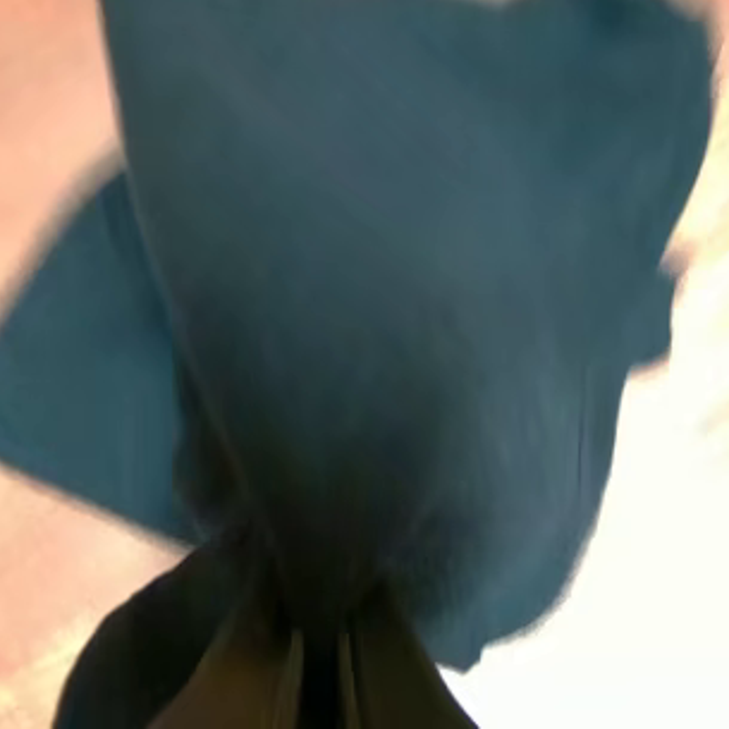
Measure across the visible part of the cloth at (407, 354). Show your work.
Actual size: about 27.4 cm
Edge pixels: (78, 334), (629, 368)
Size in the image = sqrt((629 - 78)^2 + (368 - 334)^2) = 552 px
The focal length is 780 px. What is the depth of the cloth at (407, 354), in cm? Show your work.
Depth = focal length * actual size / size in the image = 780 * 27.4 / 552 = 38.7 cm
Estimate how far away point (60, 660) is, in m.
0.36
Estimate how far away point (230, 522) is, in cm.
36.9
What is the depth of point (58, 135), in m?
0.40
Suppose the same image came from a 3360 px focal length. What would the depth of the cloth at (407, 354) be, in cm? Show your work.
Depth = focal length * actual size / size in the image = 3360 * 27.4 / 552 = 166.8 cm
